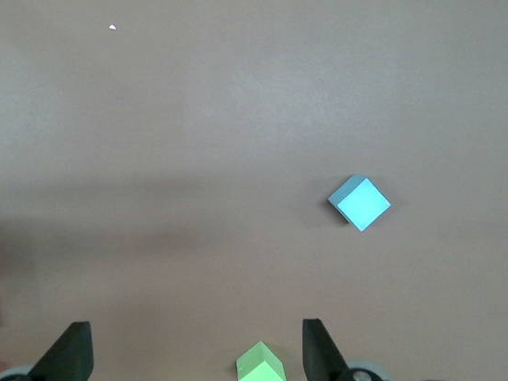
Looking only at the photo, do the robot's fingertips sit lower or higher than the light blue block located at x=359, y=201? The robot's fingertips are lower in the photo.
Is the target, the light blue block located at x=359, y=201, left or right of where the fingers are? Pretty sure it's right.
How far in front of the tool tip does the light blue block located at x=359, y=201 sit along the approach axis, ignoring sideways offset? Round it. Looks like 38 cm.
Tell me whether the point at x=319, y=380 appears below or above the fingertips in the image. The point at x=319, y=380 appears below the fingertips in the image.
